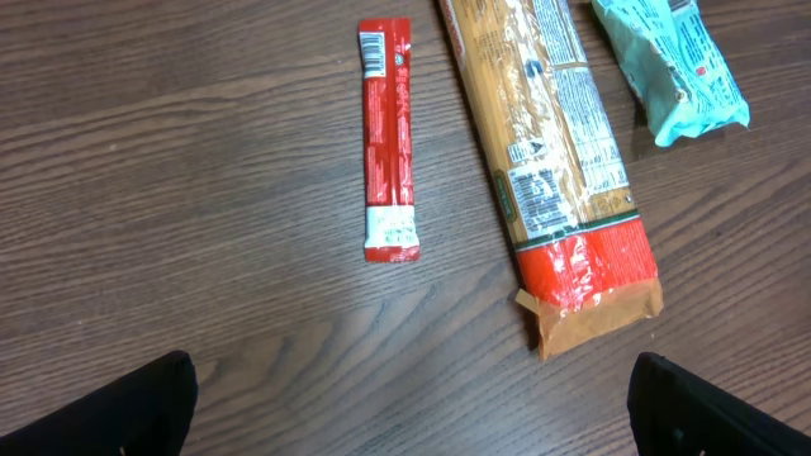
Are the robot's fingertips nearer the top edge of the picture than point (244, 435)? Yes.
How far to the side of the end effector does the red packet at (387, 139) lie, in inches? Roughly 0.5 inches to the left.
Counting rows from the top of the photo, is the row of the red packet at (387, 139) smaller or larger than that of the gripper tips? The row number is smaller for the red packet at (387, 139).
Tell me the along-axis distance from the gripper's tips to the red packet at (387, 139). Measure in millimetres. Around 183 millimetres forward.
